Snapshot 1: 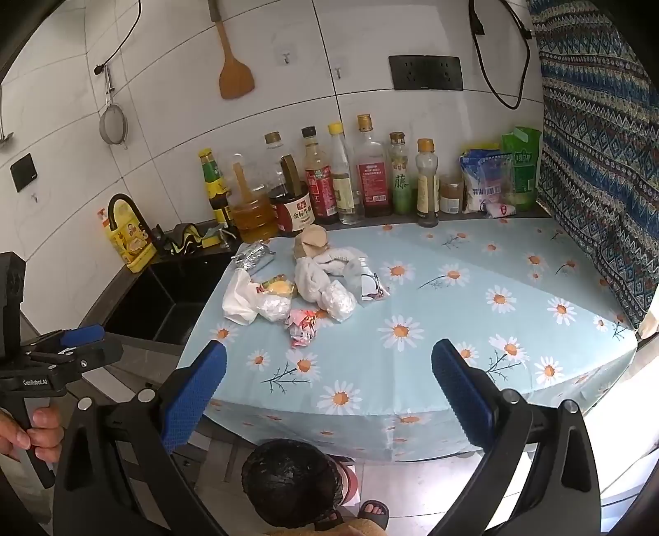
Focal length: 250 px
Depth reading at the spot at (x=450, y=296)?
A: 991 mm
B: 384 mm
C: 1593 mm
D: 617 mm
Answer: B
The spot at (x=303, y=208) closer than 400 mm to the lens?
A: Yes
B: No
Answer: B
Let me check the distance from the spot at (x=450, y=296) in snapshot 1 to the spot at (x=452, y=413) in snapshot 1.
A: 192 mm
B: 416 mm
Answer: A
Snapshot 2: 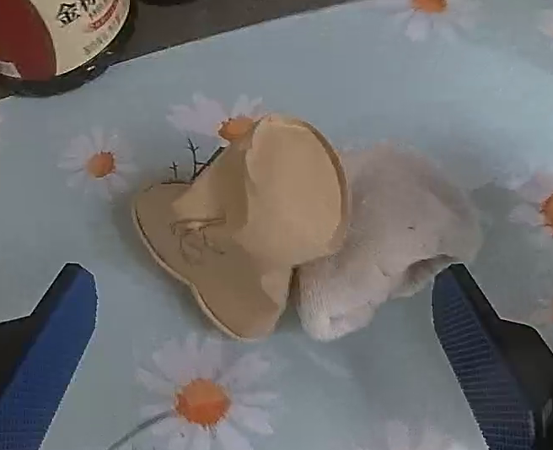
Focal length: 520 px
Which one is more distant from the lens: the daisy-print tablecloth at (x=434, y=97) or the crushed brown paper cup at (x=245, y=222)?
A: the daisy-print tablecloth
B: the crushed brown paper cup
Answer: A
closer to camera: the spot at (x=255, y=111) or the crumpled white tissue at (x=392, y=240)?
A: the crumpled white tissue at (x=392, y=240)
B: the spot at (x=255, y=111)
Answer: A
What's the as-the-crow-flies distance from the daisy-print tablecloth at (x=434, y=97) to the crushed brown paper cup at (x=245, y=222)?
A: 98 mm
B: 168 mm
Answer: B
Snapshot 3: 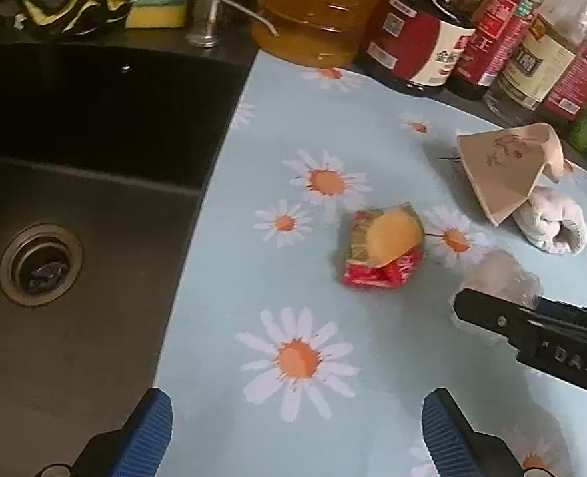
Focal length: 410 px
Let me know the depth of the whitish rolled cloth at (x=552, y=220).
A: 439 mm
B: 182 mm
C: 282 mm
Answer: C
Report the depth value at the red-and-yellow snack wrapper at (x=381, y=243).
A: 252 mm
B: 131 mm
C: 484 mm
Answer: A
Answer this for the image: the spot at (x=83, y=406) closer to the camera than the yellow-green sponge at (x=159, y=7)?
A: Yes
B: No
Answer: A
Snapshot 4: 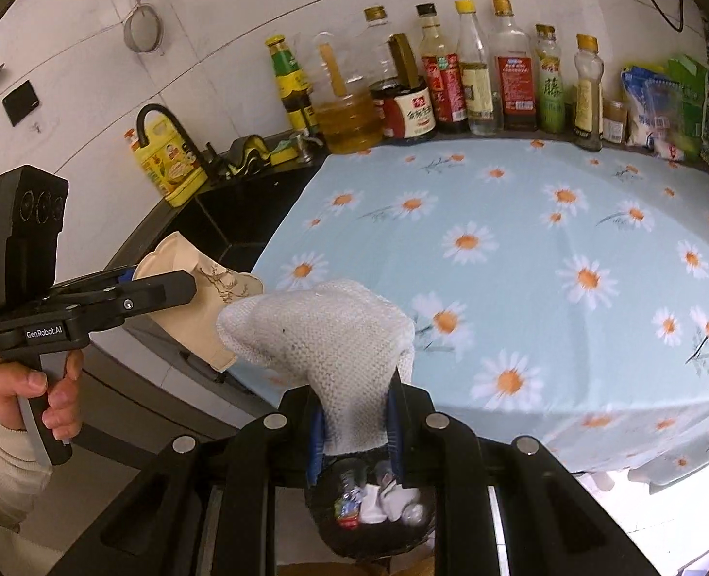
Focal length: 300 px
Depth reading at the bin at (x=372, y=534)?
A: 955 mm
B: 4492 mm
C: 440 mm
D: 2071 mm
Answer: C
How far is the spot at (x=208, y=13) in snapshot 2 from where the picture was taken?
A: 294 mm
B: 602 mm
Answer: A
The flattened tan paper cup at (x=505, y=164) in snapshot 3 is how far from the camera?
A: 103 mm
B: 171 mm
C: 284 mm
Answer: C
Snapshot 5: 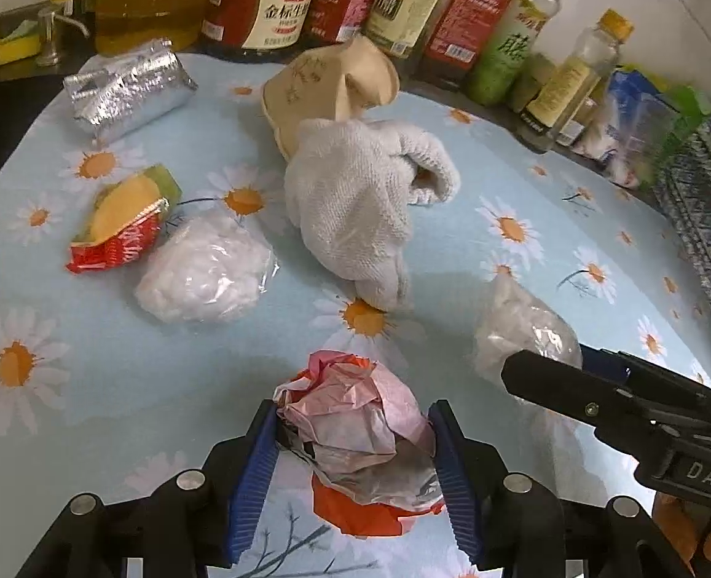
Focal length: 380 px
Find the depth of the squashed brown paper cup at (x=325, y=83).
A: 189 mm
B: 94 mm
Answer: A
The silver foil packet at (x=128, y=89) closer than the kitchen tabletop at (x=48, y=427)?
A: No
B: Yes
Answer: A
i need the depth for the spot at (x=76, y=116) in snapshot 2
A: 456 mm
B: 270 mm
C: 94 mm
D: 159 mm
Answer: B
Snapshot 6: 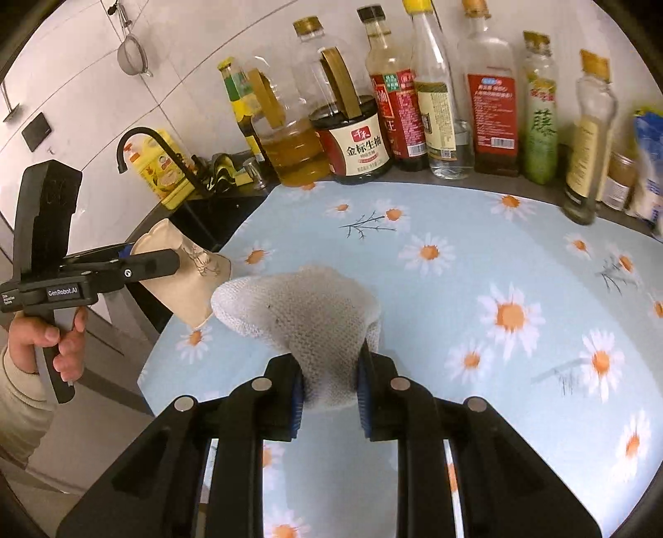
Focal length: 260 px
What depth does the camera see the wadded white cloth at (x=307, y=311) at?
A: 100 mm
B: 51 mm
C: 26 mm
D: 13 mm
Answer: A
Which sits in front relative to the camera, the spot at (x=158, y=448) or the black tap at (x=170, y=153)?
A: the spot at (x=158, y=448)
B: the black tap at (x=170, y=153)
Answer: A
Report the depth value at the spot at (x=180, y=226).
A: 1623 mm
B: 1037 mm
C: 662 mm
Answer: C
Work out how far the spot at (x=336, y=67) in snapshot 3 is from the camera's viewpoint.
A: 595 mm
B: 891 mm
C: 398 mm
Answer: C
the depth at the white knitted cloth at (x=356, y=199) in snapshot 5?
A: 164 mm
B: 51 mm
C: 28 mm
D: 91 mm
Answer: A
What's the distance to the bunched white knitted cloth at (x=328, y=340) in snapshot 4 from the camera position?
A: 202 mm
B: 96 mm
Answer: B
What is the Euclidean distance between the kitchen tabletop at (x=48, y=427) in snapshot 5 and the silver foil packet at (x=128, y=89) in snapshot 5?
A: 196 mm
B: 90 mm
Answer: A
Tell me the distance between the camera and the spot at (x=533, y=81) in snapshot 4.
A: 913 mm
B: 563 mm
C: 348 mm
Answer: C
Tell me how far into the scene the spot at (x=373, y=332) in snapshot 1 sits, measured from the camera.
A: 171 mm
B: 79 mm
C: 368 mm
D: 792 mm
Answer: C
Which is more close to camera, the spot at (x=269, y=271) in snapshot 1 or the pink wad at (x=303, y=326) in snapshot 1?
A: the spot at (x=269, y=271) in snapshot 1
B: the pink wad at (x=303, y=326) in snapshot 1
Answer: B
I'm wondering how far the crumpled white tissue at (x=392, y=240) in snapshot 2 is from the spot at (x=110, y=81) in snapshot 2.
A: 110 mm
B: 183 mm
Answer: B
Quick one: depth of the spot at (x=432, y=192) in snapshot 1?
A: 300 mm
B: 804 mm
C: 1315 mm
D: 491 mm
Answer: D
